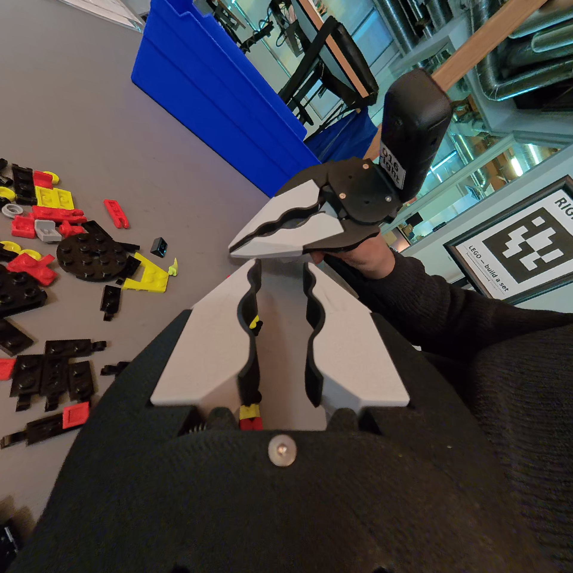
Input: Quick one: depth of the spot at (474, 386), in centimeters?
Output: 22.2 cm or so.
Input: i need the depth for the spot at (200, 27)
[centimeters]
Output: Depth: 25.9 cm.
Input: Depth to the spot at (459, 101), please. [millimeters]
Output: Maybe 4168 mm.
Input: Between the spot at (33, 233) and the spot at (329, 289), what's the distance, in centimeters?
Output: It's about 15.7 cm.
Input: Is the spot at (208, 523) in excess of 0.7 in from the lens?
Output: Yes.
